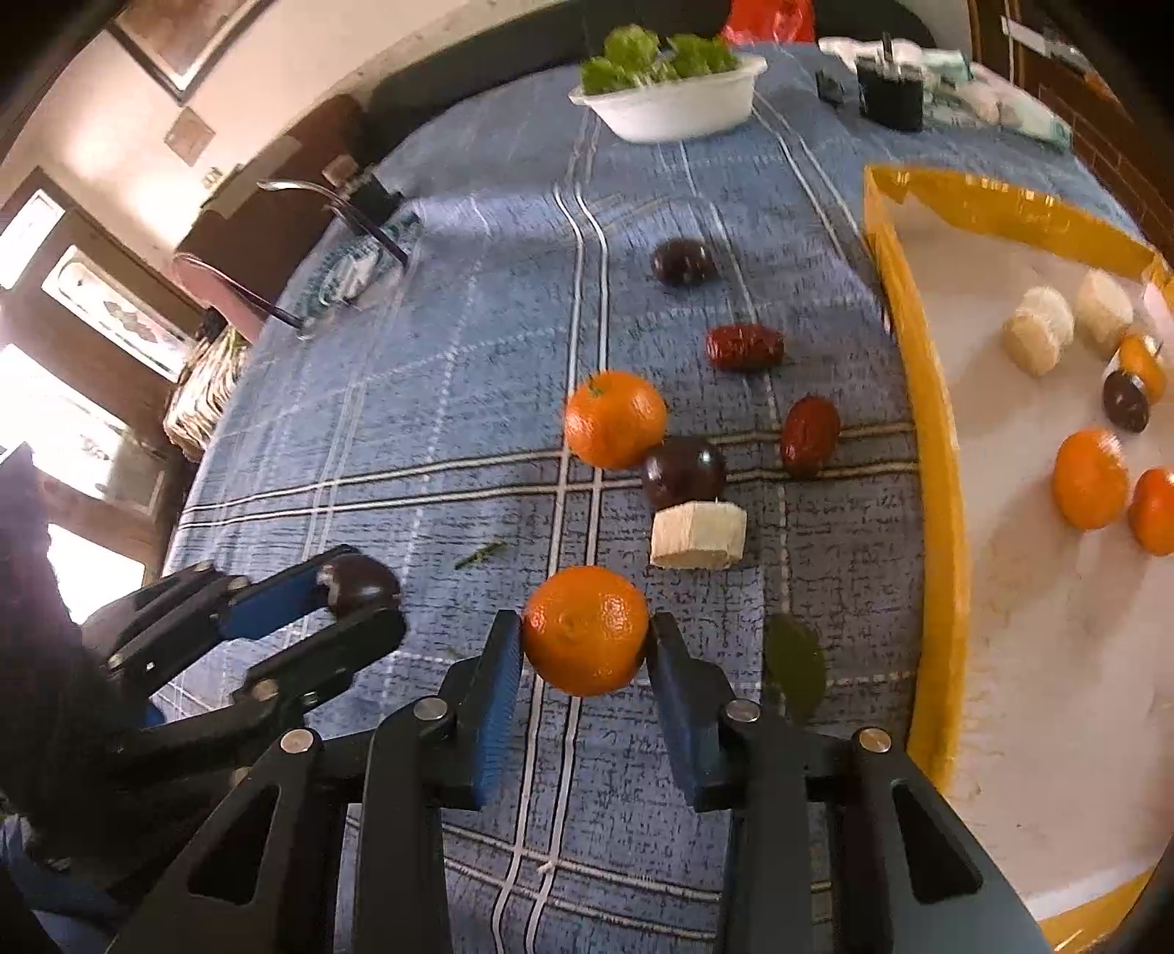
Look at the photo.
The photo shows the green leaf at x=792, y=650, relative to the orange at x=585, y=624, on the right.
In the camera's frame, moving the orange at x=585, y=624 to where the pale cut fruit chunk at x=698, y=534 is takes 0.03 meters to the right, 0.02 meters up and 0.02 meters forward.
